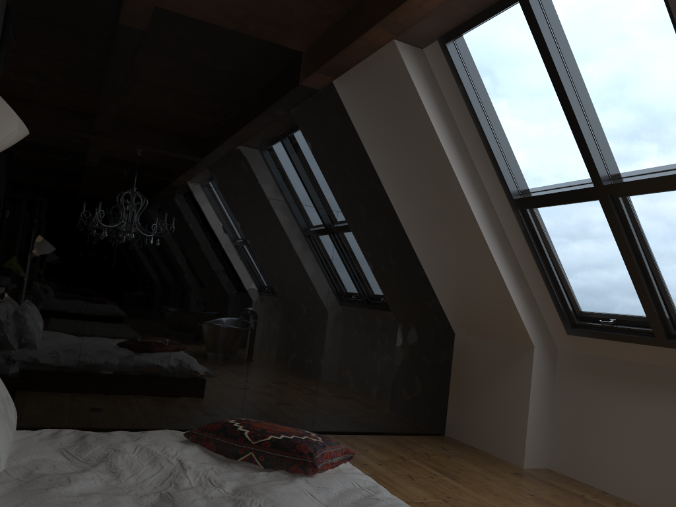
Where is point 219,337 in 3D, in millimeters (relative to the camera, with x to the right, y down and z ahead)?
(-986, 695, 4873)

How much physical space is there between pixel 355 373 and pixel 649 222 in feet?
9.19

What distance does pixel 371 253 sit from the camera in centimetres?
551

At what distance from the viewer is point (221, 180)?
491cm

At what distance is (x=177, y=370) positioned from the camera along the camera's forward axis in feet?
15.5

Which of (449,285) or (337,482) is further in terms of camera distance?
(449,285)

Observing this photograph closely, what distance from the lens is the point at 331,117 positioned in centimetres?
536

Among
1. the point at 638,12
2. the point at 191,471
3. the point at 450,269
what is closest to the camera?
the point at 191,471

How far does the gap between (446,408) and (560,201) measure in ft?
8.57

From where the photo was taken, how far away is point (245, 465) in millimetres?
2714

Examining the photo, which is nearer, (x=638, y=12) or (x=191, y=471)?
(x=191, y=471)

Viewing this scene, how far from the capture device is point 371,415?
5466 mm

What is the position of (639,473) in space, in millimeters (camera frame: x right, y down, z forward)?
(2155, 1574, 4187)

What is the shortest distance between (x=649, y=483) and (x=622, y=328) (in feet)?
3.56

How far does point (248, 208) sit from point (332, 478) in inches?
114

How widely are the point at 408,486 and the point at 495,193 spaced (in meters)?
2.31

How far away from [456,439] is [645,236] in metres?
2.78

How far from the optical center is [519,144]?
4.27 metres

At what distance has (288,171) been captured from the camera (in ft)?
17.0

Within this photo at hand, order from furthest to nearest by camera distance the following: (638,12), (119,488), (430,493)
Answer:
(430,493), (638,12), (119,488)

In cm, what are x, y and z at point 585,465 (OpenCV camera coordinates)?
(195, 166, 460)

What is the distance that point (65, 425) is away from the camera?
14.3 feet

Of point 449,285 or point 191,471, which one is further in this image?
point 449,285
